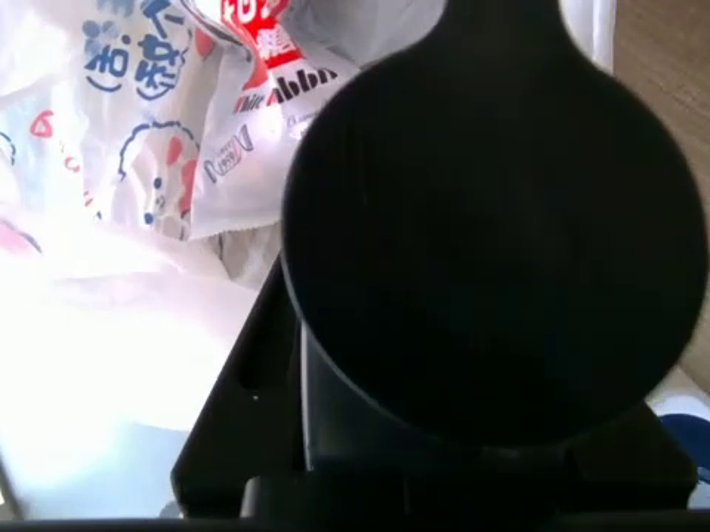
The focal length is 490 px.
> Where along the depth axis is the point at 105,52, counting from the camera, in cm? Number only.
27.5
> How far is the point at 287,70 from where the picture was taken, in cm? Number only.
18.7
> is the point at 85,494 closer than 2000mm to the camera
Yep
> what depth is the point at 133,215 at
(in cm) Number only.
29.6
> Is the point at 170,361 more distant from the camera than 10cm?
Yep
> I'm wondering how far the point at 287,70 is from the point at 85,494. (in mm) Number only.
1558
